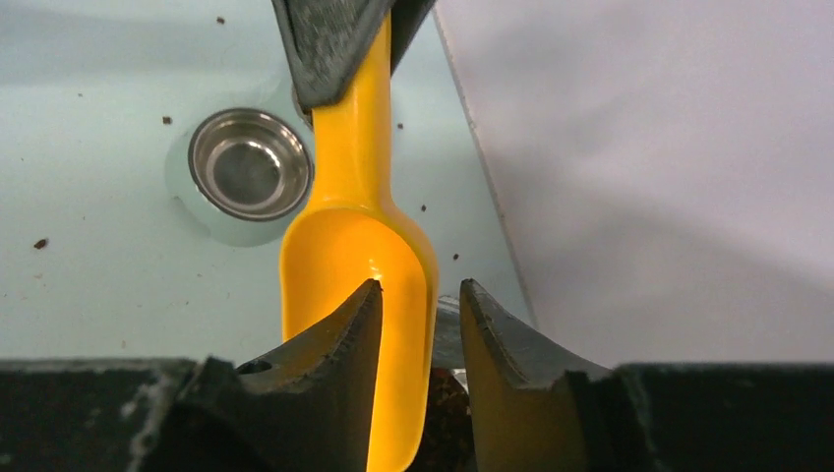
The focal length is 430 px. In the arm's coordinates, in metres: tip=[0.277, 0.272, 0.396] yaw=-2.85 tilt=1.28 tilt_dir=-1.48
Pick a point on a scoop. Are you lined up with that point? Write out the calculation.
Scoop: pixel (354, 241)
Going straight down, the gripper lands at: (418, 287)
Error right in the image ~ -0.022 m
Error up in the image ~ 0.015 m
Image right, in the arm's axes = (cos(yaw), sin(yaw)) = (cos(-2.85), sin(-2.85)) = (-0.958, -0.287)
Image up, in the arm's axes = (-sin(yaw), cos(yaw)) = (0.287, -0.958)
Move = error right * image right + error up * image up = -0.022 * (-0.958, -0.287) + 0.015 * (0.287, -0.958) = (0.025, -0.008) m
New position = tip + move = (0.277, 0.272) + (0.025, -0.008) = (0.302, 0.264) m
Distance to move = sqrt(0.025**2 + (-0.008)**2) = 0.026 m
Lined up (within 0.02 m)? 0.026 >= 0.02, so no
